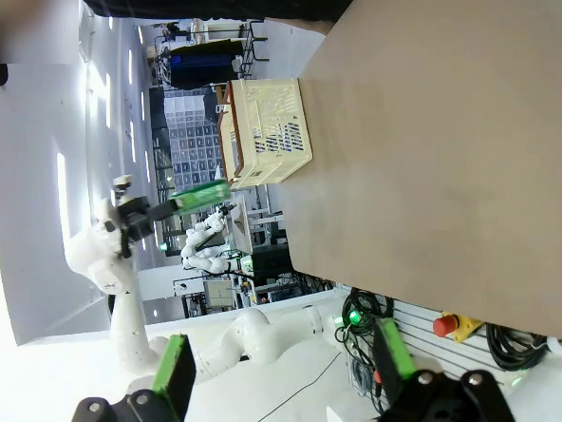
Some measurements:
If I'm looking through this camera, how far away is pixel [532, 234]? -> It's 0.324 meters away.
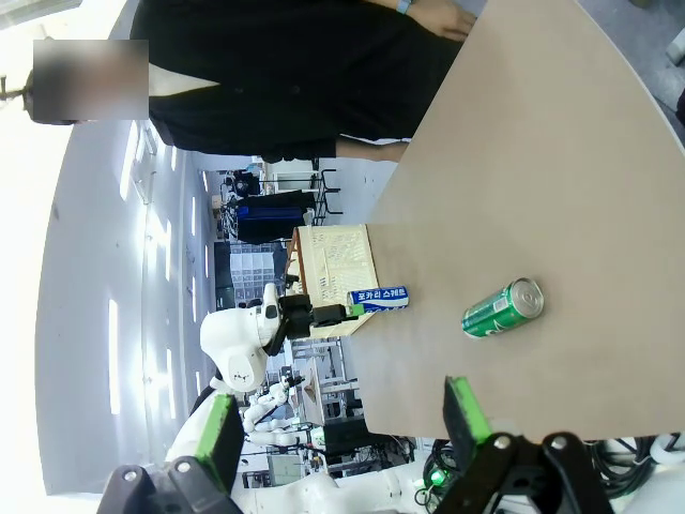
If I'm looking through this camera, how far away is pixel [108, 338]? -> It's 3.033 meters away.
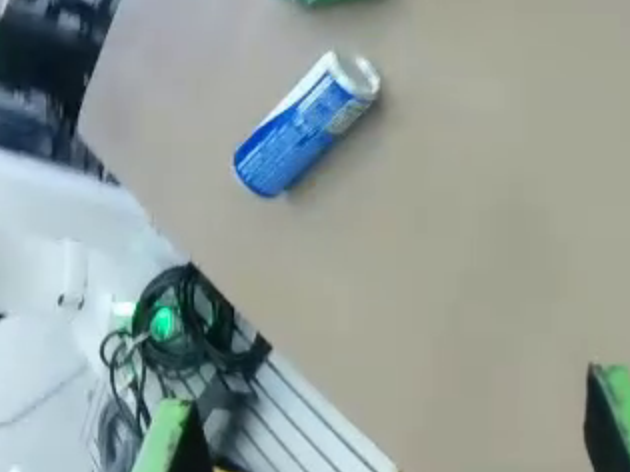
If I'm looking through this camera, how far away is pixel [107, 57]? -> It's 1.028 meters away.
